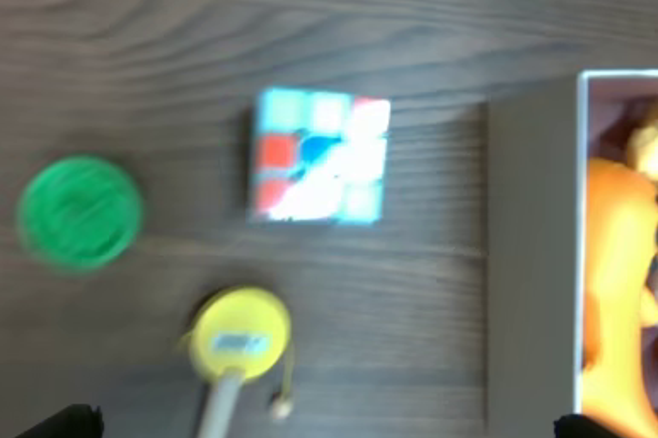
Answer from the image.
1. Planning a pinch grasp: is the green disc @ column 79, row 212 narrower than the 28mm finger gap? Format: JSON
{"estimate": false}
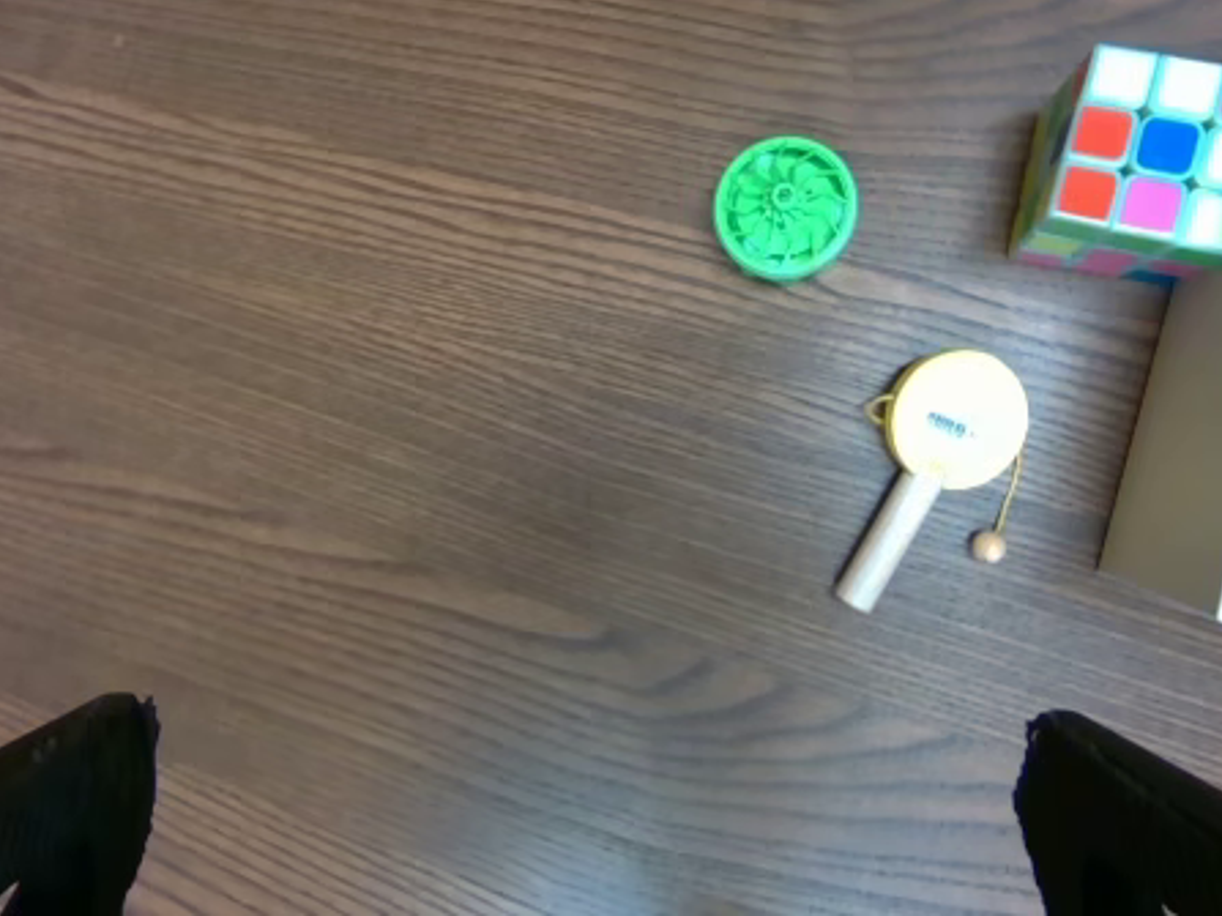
2. Planning a pinch grasp: is the round green toy @ column 788, row 190 narrower than the 21mm finger gap? Format: JSON
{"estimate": false}
